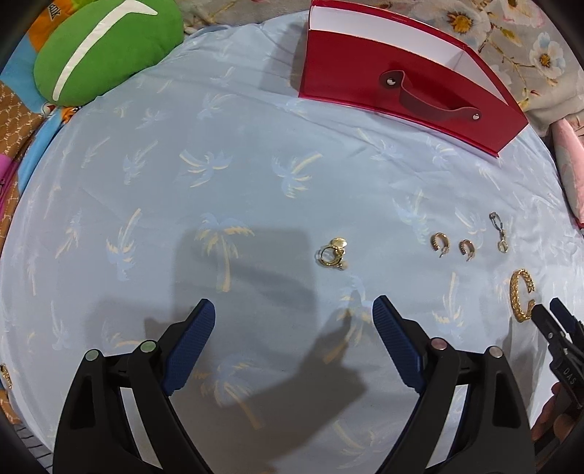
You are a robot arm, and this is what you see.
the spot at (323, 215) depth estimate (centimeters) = 16
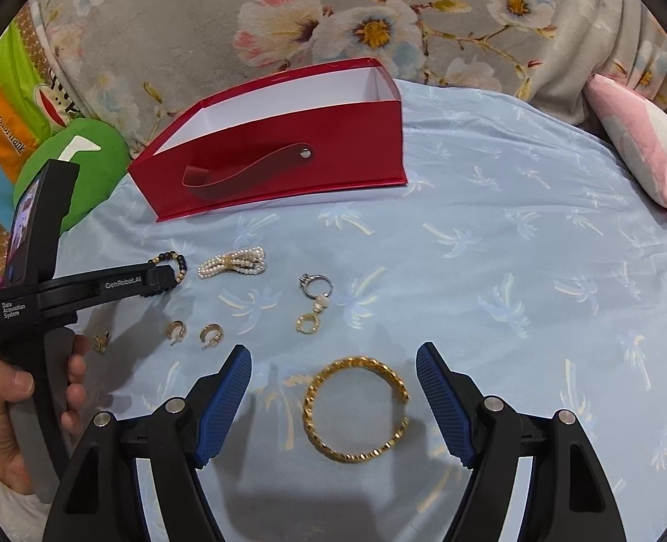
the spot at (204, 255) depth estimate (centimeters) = 25
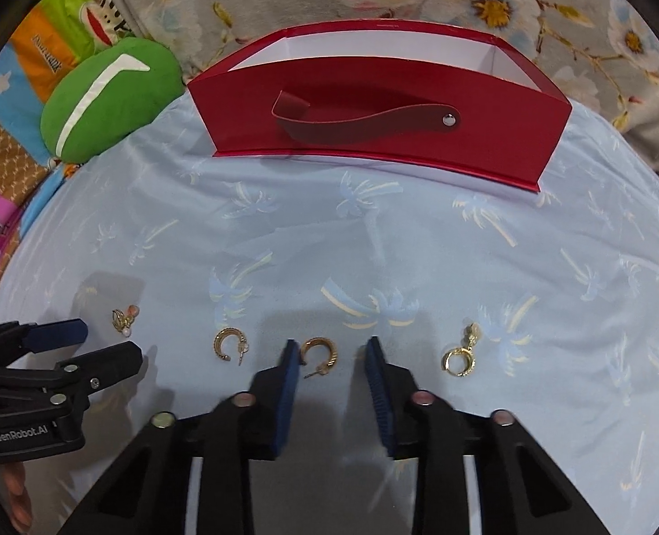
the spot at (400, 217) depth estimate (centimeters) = 18
